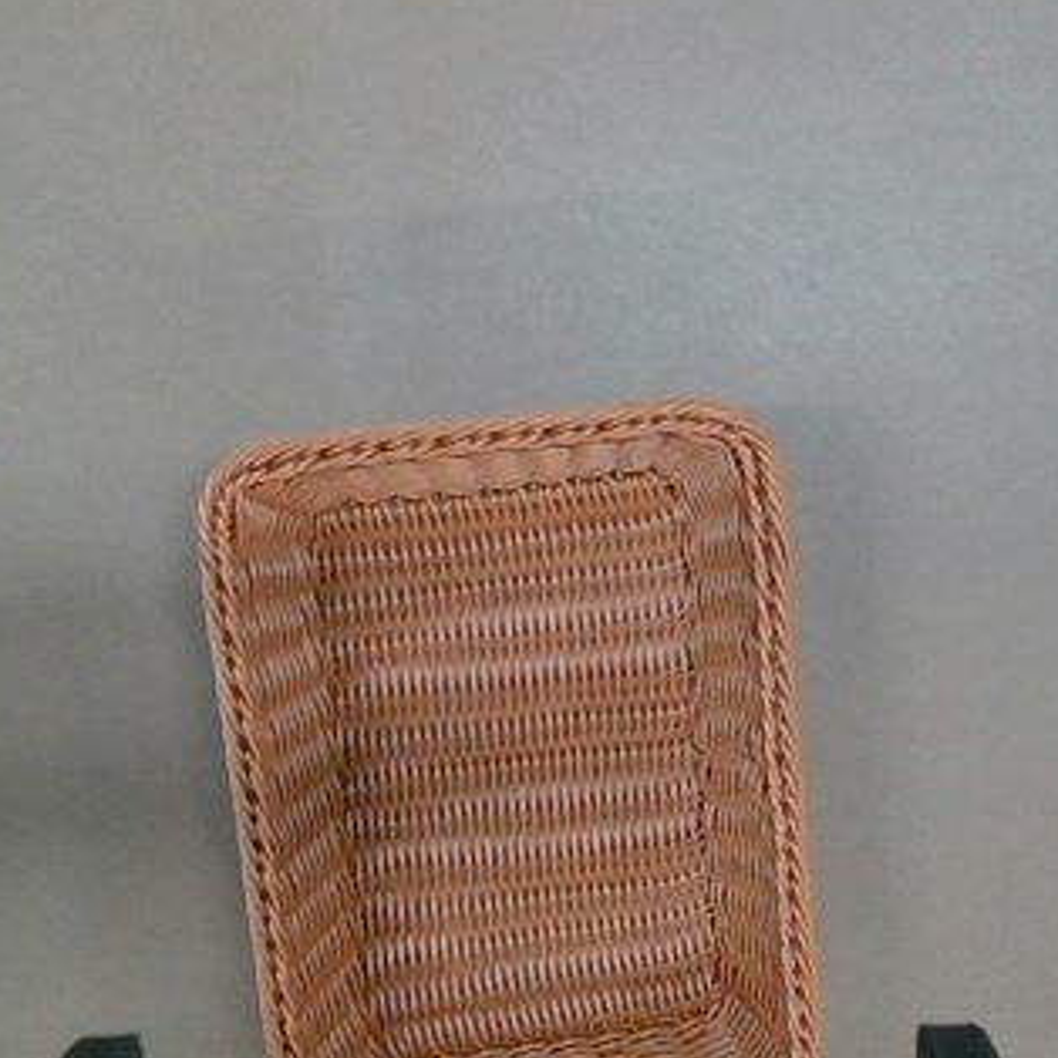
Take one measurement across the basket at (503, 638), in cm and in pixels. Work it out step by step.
Real size ≈ 23.6 cm
Edges: (241, 824), (798, 769)
Size in the image = √((798 - 241)² + (824 - 769)²) = 560 px
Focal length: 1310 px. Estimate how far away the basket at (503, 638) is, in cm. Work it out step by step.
Distance from the camera = focal length · real size / size in the image = 1310 · 23.6 / 560 = 55.2 cm
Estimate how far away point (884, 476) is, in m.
0.601
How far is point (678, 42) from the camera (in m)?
0.568
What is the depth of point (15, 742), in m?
0.599
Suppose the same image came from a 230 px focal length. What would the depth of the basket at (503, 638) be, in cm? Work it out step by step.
Distance from the camera = focal length · real size / size in the image = 230 · 23.6 / 560 = 9.7 cm
